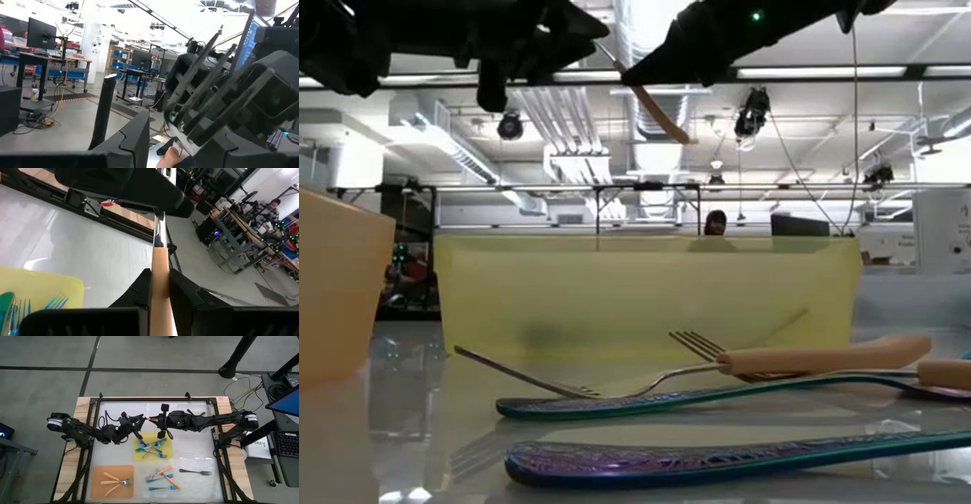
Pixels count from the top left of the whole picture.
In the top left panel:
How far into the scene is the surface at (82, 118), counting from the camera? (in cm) 300.7 centimeters.
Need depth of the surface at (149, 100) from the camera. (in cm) 485.6 centimeters.
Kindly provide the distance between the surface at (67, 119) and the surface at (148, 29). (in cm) 400.1 centimeters.
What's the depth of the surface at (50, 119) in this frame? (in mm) 2686 millimeters.
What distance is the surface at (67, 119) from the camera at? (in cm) 284.7 centimeters.
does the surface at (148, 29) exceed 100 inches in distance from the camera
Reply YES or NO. YES.
